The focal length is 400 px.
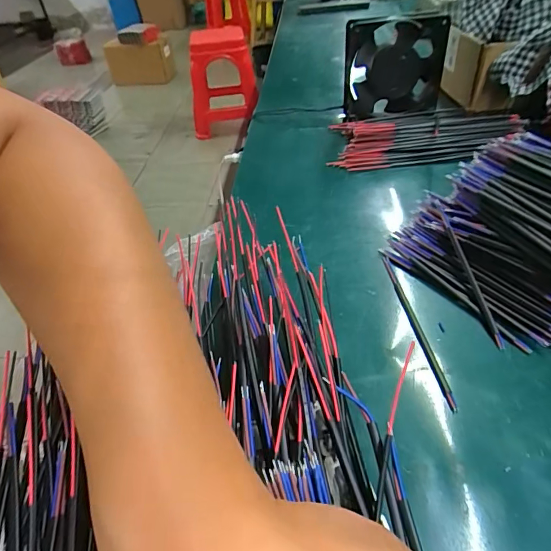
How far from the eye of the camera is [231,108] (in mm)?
2025

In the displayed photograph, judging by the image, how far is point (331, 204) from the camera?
1.379ft

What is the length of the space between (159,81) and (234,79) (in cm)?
83.7

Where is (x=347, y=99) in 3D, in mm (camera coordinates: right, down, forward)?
(100, -244, 557)

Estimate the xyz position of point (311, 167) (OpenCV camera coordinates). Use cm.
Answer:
(4.3, -12.7, 47.5)

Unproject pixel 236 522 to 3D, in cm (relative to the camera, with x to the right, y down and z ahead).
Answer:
(-1.2, 7.7, 12.6)

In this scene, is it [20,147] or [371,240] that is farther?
[371,240]

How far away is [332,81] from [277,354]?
0.604 meters

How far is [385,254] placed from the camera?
35.7 cm

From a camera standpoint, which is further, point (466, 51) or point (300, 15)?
point (300, 15)

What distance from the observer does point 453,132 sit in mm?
467

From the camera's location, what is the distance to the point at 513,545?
19.8 centimetres

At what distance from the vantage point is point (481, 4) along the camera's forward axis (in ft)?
1.729

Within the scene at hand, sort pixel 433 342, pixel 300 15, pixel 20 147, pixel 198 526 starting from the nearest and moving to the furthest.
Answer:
pixel 198 526
pixel 20 147
pixel 433 342
pixel 300 15

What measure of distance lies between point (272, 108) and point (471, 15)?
0.289 meters

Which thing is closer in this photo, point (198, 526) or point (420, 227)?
point (198, 526)

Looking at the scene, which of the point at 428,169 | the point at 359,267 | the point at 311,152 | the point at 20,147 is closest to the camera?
the point at 20,147

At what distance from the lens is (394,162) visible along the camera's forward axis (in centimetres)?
46.8

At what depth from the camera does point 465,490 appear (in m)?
0.216

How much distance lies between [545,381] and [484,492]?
90mm

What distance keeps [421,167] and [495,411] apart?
294 millimetres

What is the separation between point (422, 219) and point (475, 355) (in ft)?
0.456

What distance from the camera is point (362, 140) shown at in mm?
489
